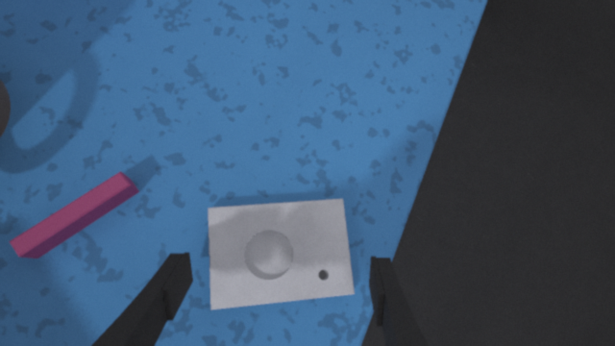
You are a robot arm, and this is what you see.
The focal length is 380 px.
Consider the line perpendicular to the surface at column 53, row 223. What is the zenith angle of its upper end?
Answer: 0 deg.
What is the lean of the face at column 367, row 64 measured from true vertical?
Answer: 90 deg.
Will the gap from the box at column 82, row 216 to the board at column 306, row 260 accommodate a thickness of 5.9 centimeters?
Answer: No.
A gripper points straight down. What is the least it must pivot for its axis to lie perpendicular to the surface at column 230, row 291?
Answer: 0 deg.
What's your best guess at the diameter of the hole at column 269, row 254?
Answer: 2.5 centimeters.
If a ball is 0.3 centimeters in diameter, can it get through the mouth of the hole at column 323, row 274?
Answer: Yes.
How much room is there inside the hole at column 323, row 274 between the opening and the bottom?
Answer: 0.7 centimeters.
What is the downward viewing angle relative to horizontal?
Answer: 73 deg.
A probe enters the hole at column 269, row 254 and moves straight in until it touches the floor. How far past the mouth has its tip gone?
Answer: 0.4 centimeters.
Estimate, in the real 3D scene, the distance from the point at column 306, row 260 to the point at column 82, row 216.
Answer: 11.0 centimeters.
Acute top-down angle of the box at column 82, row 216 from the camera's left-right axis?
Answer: 39 deg.
